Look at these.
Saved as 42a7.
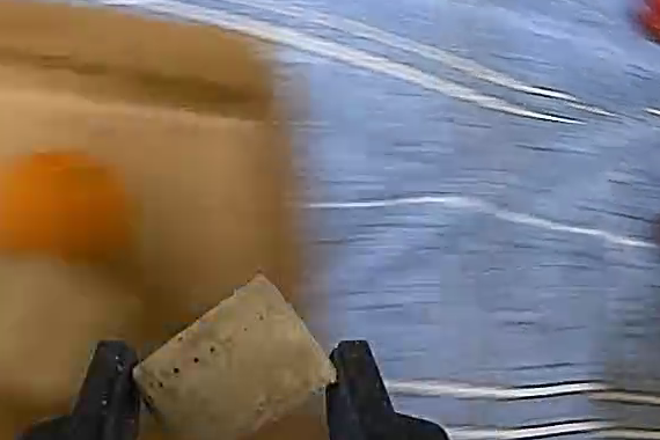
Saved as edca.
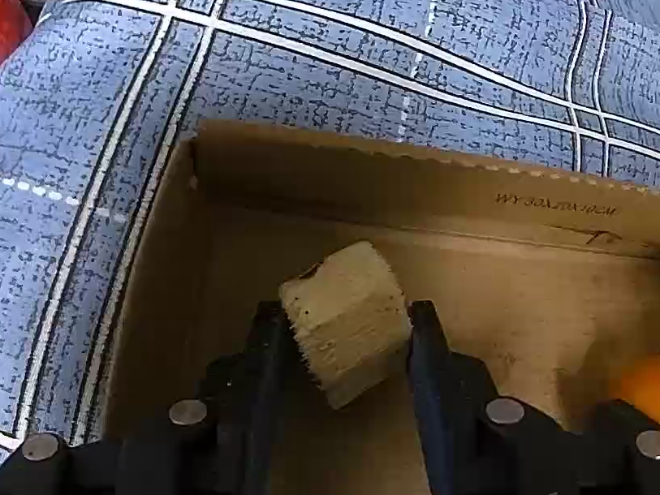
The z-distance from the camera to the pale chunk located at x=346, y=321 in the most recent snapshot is 11 cm.
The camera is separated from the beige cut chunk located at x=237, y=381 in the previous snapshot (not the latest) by 11 cm.
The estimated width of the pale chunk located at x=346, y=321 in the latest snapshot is 3 cm.
